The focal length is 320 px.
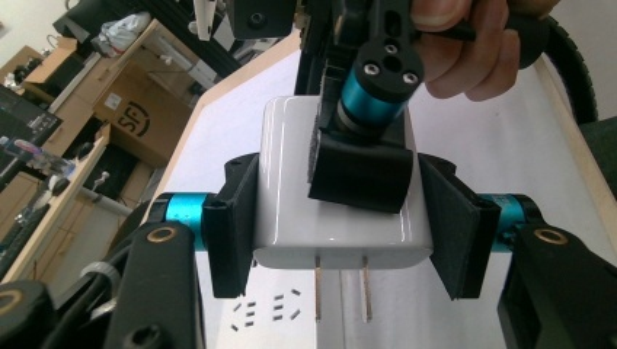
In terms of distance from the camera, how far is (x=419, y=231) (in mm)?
85

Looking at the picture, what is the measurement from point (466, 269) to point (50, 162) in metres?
1.646

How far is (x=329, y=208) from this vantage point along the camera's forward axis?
0.088 meters

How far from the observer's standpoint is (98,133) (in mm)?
2130

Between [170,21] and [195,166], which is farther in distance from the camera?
[170,21]

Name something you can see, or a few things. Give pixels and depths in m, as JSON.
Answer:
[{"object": "white USB charger", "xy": [335, 218], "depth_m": 0.086}]

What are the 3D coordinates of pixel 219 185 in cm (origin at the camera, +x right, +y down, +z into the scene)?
(-11.5, 1.4, 40.6)

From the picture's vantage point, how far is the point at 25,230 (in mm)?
1205

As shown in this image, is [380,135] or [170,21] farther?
[170,21]

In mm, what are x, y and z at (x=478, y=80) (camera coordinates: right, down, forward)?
(80, -44, 148)

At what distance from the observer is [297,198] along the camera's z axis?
0.089 m

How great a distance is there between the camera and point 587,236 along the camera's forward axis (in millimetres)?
152

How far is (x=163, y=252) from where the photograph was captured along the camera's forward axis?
0.064 metres

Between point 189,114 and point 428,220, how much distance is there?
2.757 metres

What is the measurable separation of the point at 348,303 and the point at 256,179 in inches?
5.78

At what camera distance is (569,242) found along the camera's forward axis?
6.7cm

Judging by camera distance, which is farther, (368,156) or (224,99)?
(224,99)

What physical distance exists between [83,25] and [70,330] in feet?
9.006
